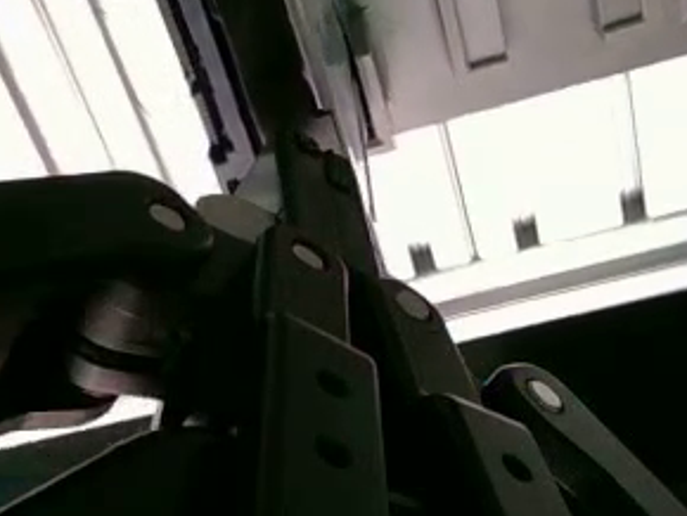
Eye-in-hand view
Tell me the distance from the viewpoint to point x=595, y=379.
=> 134.4 centimeters
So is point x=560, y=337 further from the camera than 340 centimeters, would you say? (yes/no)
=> no
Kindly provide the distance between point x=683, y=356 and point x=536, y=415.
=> 127.3 centimeters
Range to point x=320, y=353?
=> 9.8 centimeters
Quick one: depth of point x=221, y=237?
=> 12.6 centimeters
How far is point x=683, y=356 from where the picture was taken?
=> 131.3 centimeters
